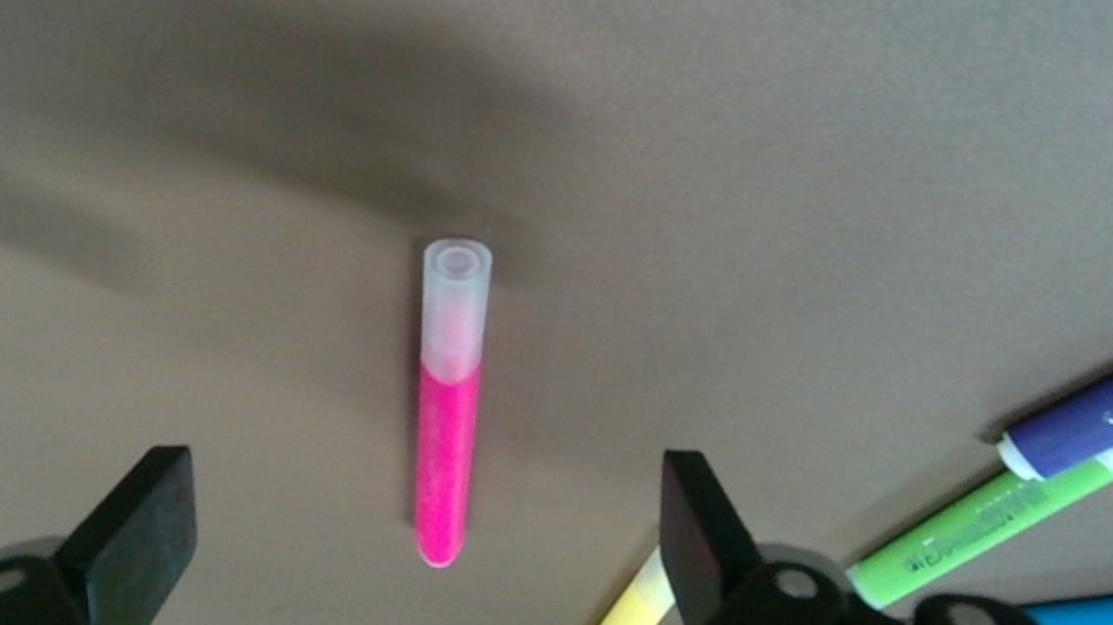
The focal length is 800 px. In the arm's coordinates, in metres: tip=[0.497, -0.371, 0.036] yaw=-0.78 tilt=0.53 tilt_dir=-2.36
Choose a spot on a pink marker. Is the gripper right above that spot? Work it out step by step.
Pink marker: at (456, 277)
Spot straight below the gripper: (434, 364)
Error right in the image ≈ 0.006 m
Error up in the image ≈ 0.027 m
Image right, in the arm's axes = (cos(yaw), sin(yaw)) = (cos(-0.78), sin(-0.78)) = (0.711, -0.703)
Image up, in the arm's axes = (-sin(yaw), cos(yaw)) = (0.703, 0.711)
Move = error right × image right + error up × image up = 0.006 × (0.711, -0.703) + 0.027 × (0.703, 0.711) = (0.023, 0.015) m
New position = tip + move = (0.497, -0.371) + (0.023, 0.015) = (0.520, -0.356) m
Length of the move = √(0.023² + 0.015²) = 0.027 m
Lined up (within 0.02 m)? 0.027 ≥ 0.02, so no
